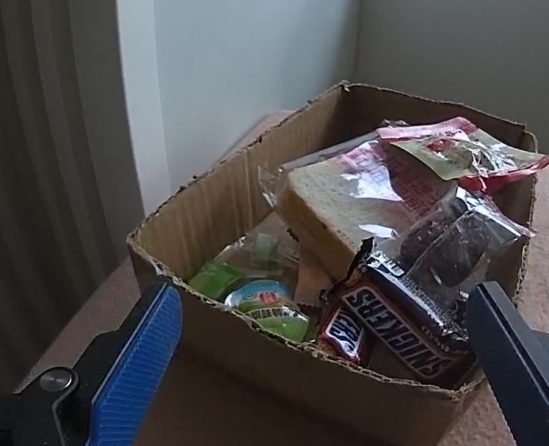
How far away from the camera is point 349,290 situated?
0.651 feet

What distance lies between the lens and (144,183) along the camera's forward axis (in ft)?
0.930

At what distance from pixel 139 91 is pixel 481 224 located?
0.204 meters

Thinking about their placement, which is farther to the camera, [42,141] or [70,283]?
[70,283]

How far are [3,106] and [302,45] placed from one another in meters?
0.367

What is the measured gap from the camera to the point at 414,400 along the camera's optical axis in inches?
5.68

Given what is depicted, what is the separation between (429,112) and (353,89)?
0.068 metres

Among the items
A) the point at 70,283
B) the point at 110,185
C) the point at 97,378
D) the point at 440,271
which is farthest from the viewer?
the point at 70,283

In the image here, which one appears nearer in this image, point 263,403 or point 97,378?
point 97,378

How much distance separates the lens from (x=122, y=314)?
0.254m

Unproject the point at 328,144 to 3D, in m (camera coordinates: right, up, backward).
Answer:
(0.044, 0.065, -0.367)

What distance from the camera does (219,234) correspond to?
0.269 m

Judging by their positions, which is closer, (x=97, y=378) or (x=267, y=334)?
(x=97, y=378)

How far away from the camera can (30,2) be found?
232mm

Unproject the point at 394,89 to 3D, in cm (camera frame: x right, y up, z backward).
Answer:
(23.0, 25.7, -82.2)

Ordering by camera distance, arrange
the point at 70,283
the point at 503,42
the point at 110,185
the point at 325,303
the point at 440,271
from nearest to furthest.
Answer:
the point at 440,271 < the point at 325,303 < the point at 110,185 < the point at 70,283 < the point at 503,42

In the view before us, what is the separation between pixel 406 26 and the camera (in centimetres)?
74.5

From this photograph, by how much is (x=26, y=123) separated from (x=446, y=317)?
310 mm

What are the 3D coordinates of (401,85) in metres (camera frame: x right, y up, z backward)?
(0.241, 0.262, -0.813)

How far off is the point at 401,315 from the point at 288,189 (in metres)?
0.100

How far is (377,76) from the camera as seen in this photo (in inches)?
32.38

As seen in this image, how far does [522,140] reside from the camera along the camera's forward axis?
0.304 m

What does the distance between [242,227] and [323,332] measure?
0.122 m
